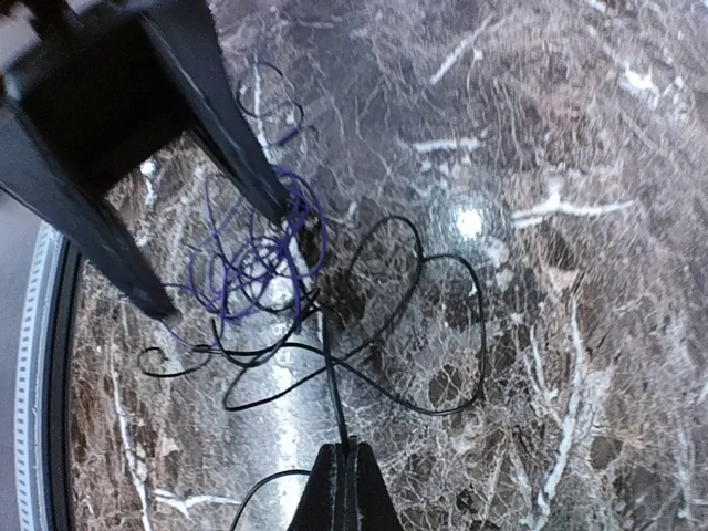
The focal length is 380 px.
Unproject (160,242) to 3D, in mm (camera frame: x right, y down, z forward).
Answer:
(-136, -18, 260)

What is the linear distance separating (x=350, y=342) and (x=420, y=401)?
0.046 metres

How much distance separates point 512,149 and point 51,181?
0.210 meters

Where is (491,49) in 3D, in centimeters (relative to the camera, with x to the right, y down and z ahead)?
(10.1, -14.9, 21.8)

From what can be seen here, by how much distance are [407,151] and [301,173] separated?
6.8cm

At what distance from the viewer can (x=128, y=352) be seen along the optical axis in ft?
0.785

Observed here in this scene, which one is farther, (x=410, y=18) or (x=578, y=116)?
(x=410, y=18)

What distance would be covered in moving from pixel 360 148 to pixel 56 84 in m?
0.173

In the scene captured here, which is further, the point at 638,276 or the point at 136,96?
the point at 638,276

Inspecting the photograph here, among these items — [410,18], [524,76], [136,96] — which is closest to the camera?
[136,96]

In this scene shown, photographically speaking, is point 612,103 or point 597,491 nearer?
point 597,491

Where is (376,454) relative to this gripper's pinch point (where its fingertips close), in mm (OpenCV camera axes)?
(15, 37, 72)

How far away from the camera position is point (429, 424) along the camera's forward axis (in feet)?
0.532

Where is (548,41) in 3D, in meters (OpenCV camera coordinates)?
(0.142, -0.156, 0.205)

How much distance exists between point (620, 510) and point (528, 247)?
138 millimetres

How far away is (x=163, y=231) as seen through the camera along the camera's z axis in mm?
263

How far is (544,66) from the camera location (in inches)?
7.86

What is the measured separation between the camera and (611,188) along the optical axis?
0.164m

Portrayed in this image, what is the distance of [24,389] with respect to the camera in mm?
276

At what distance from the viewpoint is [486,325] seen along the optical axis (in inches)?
6.62

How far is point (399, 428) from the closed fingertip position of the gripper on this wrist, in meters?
0.081

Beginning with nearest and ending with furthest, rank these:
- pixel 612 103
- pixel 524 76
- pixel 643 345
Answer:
pixel 643 345 < pixel 612 103 < pixel 524 76

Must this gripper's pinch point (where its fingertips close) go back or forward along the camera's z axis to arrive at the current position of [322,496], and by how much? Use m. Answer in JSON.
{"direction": "back", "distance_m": 0.026}

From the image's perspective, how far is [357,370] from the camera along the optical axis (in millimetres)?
183

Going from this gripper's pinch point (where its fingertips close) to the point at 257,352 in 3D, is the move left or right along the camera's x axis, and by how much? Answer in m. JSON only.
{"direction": "left", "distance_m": 0.049}

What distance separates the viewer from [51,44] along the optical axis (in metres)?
0.083

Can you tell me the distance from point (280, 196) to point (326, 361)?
0.111 m
